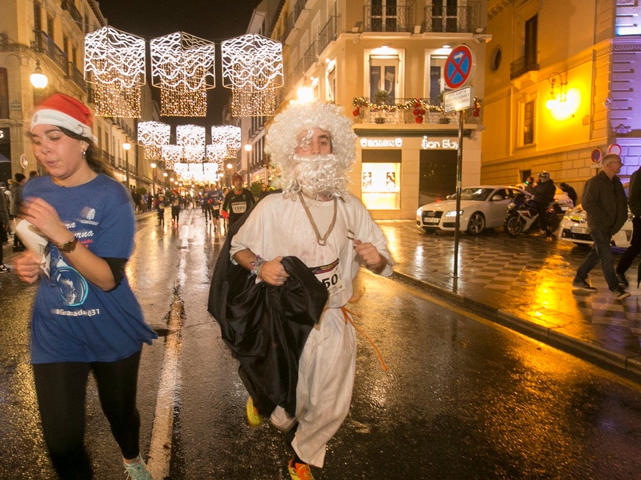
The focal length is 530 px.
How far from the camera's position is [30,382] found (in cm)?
406

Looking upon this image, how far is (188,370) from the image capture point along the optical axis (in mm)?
4450

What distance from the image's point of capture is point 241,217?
8.95 ft

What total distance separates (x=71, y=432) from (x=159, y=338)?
3568mm

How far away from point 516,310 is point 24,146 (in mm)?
24203

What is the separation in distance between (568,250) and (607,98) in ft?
39.4

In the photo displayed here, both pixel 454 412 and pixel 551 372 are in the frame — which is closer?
pixel 454 412

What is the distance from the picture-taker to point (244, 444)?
10.4 ft

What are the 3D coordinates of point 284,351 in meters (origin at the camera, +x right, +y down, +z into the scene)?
(-0.17, 0.51, 2.43)

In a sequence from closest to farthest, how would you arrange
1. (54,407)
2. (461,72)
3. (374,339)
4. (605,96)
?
(54,407) < (374,339) < (461,72) < (605,96)

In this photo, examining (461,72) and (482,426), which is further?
(461,72)

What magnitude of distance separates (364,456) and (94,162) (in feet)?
7.08

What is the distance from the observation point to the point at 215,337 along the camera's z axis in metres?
5.45

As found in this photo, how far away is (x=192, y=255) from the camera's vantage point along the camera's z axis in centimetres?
1335

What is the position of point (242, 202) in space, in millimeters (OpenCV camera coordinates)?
(-1891, -887, 12615)

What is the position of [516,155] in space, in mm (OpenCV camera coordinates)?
(10010, -4344, 28252)

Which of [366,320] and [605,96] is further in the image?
[605,96]

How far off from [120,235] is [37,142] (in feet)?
1.61

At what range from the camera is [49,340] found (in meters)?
2.04

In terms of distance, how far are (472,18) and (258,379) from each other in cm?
2611

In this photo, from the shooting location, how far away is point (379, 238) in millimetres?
2752

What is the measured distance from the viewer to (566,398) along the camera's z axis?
405 cm

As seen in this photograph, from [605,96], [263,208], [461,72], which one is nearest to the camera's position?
[263,208]
